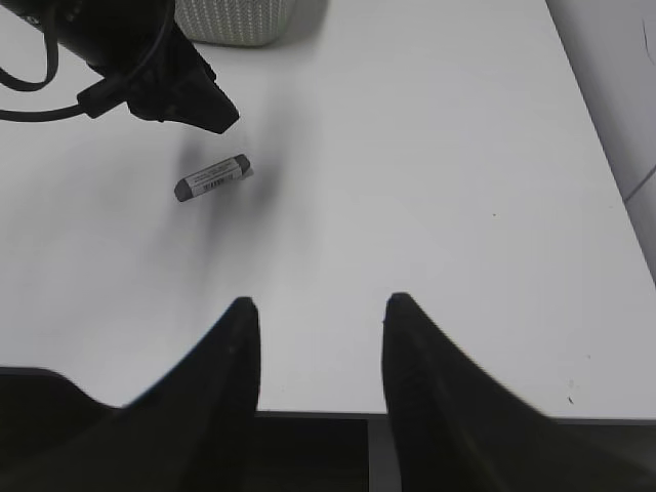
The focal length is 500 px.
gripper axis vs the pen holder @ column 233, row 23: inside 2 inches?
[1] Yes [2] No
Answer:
[2]
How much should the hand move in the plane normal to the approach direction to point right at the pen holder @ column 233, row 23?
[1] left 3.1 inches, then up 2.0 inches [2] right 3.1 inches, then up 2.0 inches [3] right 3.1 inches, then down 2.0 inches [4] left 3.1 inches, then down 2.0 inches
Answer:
[1]
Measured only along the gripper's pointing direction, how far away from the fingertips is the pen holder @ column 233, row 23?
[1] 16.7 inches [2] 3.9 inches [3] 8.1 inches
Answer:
[1]
